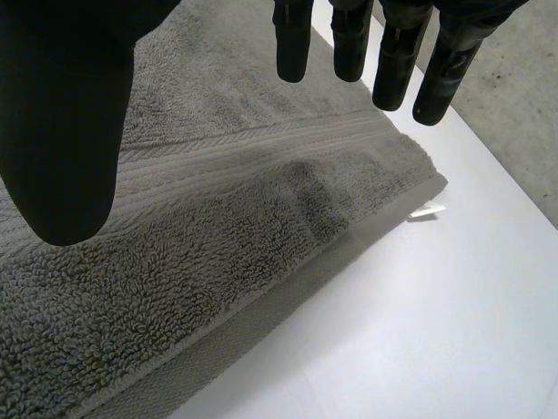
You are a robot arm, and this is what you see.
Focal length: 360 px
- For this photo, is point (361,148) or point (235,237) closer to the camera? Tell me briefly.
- Point (235,237).
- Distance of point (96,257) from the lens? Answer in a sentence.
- That's 5.1 in.
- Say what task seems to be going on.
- A robotic hand seems to be handling a towel, perhaps to fold or pick it up.
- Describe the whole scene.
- A grey terry towel with a flat woven band lies on a smooth white surface, with a small white tag sticking out from under its edge. Black robotic fingers reach in from the top and left of the view. A mottled grey surface, possibly a concrete floor, is visible beyond the white surface at the upper right.
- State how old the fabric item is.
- Can't tell from the photo.
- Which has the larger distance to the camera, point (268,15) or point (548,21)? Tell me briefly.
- point (548,21)
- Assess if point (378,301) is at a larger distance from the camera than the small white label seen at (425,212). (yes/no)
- No
